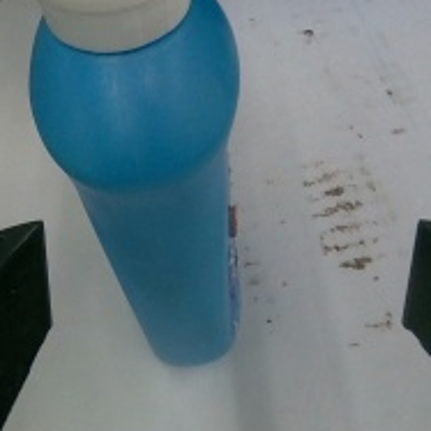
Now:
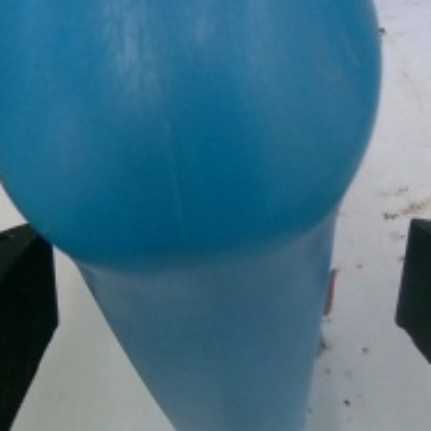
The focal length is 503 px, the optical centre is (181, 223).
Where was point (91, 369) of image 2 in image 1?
[74, 305]
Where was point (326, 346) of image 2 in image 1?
[254, 280]
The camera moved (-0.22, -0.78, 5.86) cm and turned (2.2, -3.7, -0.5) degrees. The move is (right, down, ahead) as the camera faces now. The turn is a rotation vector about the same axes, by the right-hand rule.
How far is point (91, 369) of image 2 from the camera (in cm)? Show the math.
Match in image 1: (74, 305)
Lens distortion: small
With the camera's turn undone = (74, 305) rotated by (-2.2, 3.7, 0.5) degrees = (106, 323)
Parallax in y = 323 - 369 = -46 px
Pixels from centre = 323 - 223 = 100 px
Depth = (focal length * move down - pixels from centre * move ahead) / parallax = (503 * (-0.78) - 100 * 5.86) / (-46) = (-392.34 - 586) / (-46) = -978.34 / (-46) = 21.3 cm
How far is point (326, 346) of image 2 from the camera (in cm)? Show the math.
Match in image 1: (254, 280)
Lens distortion: small
With the camera's turn undone = (254, 280) rotated by (-2.2, 3.7, 0.5) degrees = (287, 301)
Parallax in y = 301 - 346 = -45 px
Pixels from centre = 301 - 223 = 78 px
Depth = (focal length * move down - pixels from centre * move ahead) / parallax = (503 * (-0.78) - 78 * 5.86) / (-45) = (-392.34 - 457.08) / (-45) = -849.42 / (-45) = 18.9 cm
